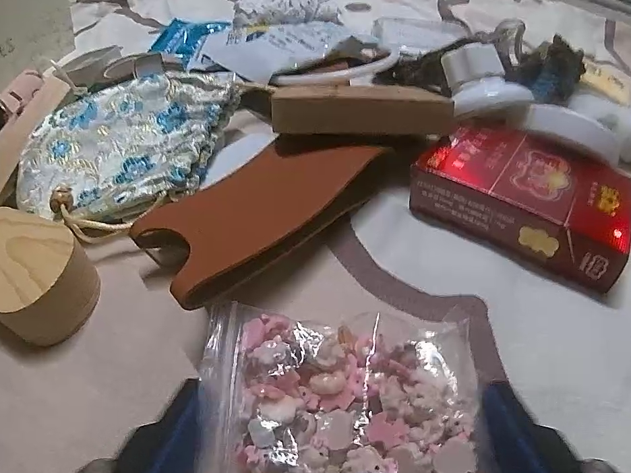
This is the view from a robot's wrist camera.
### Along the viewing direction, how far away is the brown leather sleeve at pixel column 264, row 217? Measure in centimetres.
~13.1 centimetres

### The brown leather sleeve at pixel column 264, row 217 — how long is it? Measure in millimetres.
~93 millimetres

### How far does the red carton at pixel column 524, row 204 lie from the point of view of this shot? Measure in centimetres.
~13.5 centimetres

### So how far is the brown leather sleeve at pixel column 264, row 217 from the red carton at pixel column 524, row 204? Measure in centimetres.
~8.9 centimetres

